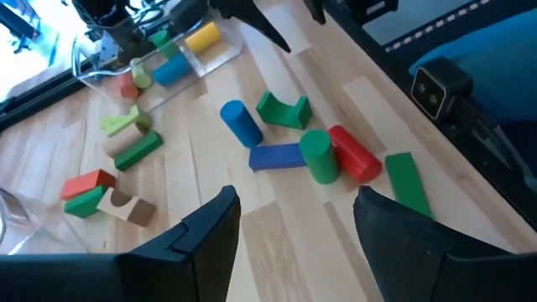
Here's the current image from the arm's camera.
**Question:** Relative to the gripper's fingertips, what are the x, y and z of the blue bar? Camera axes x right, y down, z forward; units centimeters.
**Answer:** (-0.3, -1.5, 19.9)

